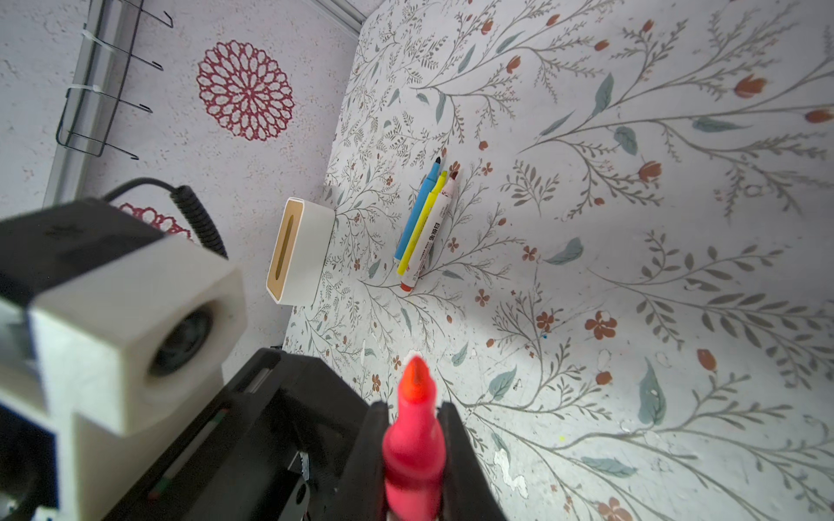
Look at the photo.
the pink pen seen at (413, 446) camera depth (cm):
6.4
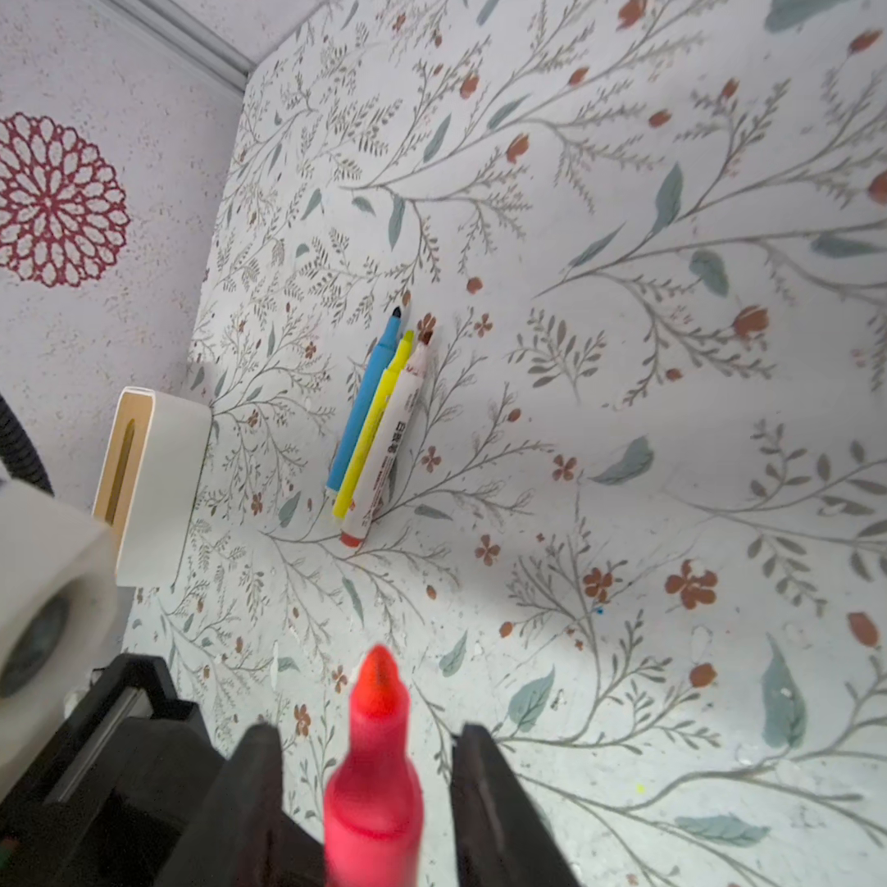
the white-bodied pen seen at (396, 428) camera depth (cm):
32.9
